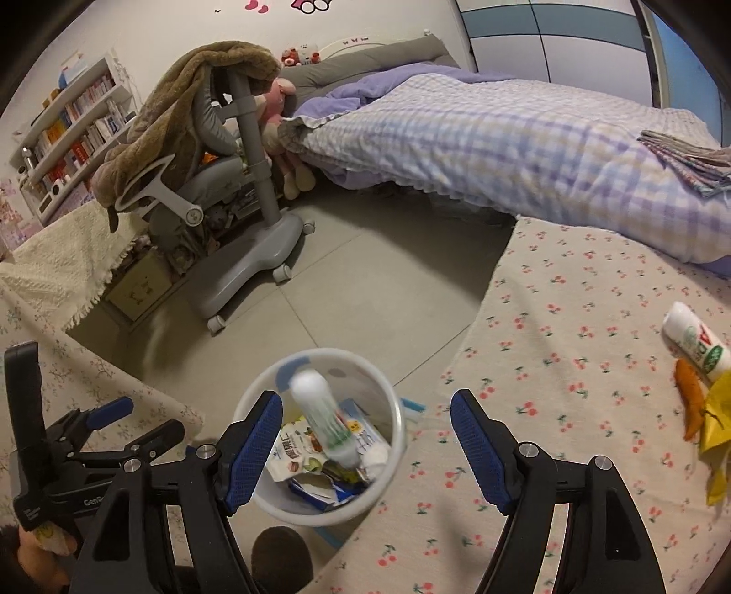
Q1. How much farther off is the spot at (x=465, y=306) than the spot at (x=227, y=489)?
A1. 0.614 m more distance.

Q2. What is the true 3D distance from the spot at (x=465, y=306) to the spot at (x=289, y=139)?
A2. The distance is about 1.119 m.

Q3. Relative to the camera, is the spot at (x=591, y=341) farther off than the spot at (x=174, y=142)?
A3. No.

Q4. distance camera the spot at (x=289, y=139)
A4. 1.105 m.

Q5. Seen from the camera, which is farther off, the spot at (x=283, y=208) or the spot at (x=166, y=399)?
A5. Farther: the spot at (x=283, y=208)

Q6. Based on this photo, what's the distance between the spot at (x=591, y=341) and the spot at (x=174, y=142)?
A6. Around 0.942 m.

